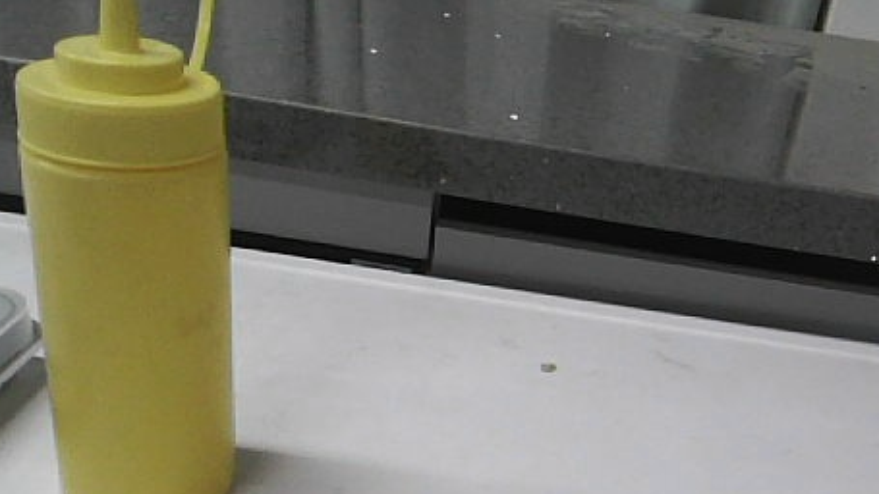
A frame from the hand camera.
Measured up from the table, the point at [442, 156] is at 3.2 inches.
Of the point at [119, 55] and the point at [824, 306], the point at [119, 55] is higher.
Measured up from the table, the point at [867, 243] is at 2.7 inches.
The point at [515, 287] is 0.0 inches above the table.
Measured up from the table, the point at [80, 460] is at 1.3 inches.
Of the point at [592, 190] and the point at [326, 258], the point at [592, 190] is higher.
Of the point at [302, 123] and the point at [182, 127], the point at [182, 127] is higher.
